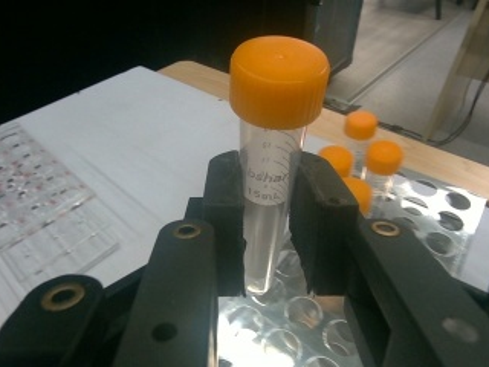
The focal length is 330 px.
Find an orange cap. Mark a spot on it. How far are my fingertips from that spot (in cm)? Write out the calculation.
Where the fingertips would meet: pixel (268, 202), depth ~ 11.2 cm
Orange cap: pixel (280, 68), depth ~ 5.9 cm
Ahead = object depth - fingertip depth = 5.9 - 11.2 = -5.3 cm
Right of the fingertips ~ -0.2 cm
Down from the fingertips ~ -2.7 cm
Distance = sqrt(ahead**2 + right**2 + down**2) = sqrt((-5.3)**2 + (-0.2)**2 + (-2.7)**2) = 6.0 cm
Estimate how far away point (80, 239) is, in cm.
31.7
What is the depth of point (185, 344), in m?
0.046
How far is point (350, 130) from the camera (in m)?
0.225
